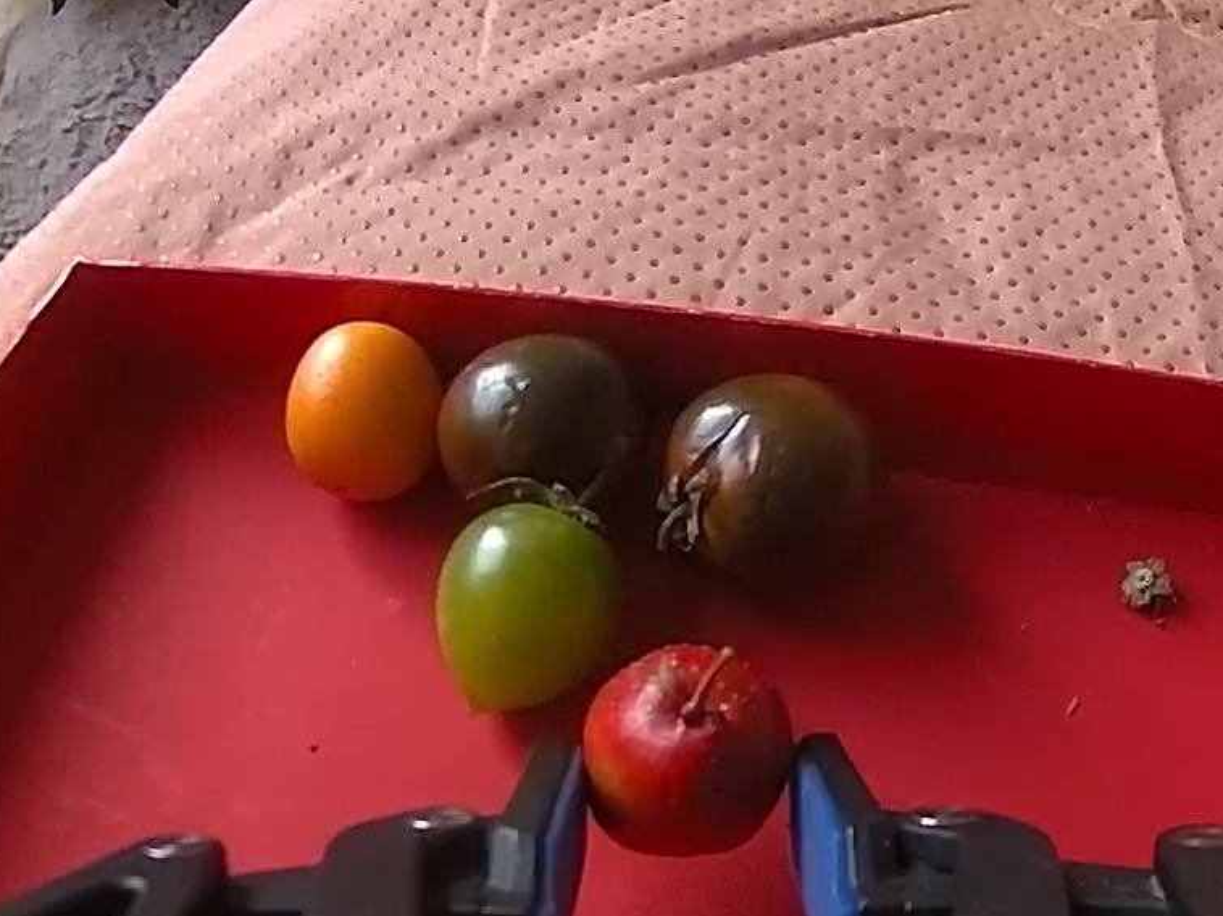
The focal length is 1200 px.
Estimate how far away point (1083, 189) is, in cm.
29.9
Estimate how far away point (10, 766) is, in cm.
18.6
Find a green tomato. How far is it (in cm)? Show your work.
Location: (530, 592)
Endpoints: (529, 502), (529, 707)
Size in pixels = 707 − 502 = 205 px
Real size ≈ 3.3 cm
Depth = focal length × real size / size in pixels = 1200 × 3.3 / 205 = 19.3 cm
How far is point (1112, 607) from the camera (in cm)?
21.6
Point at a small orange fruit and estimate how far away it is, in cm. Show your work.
Location: (358, 410)
Endpoints: (352, 500), (372, 321)
Size in pixels = √((372 − 352)² + (500 − 321)²) = 180 px
Real size ≈ 3.3 cm
Depth = focal length × real size / size in pixels = 1200 × 3.3 / 180 = 22.0 cm
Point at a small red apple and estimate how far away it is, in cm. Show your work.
Location: (691, 737)
Endpoints: (586, 770), (791, 729)
Size in pixels = √((791 − 586)² + (770 − 729)²) = 209 px
Real size ≈ 2.6 cm
Depth = focal length × real size / size in pixels = 1200 × 2.6 / 209 = 14.9 cm
